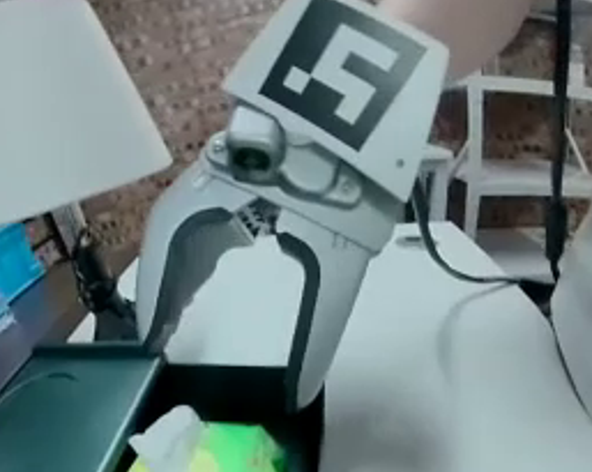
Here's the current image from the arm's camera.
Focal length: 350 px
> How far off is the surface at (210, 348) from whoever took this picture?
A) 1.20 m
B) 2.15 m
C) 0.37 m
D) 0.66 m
C) 0.37 m
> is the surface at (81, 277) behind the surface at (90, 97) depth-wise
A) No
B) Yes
B) Yes
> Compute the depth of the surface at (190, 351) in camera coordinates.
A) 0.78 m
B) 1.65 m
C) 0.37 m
C) 0.37 m
